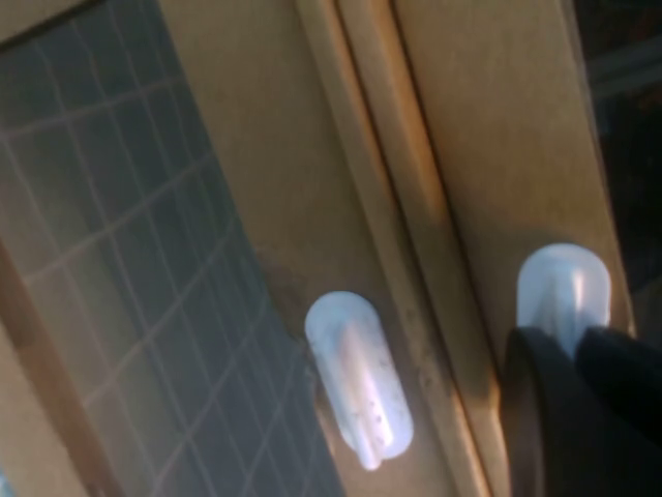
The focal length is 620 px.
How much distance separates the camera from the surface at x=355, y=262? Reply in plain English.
It's roughly 0.120 metres from the lens.
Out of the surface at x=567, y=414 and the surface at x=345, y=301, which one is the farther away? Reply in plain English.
The surface at x=345, y=301 is further.
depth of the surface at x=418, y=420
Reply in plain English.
Maybe 0.130 metres.
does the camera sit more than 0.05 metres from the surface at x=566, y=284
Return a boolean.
True
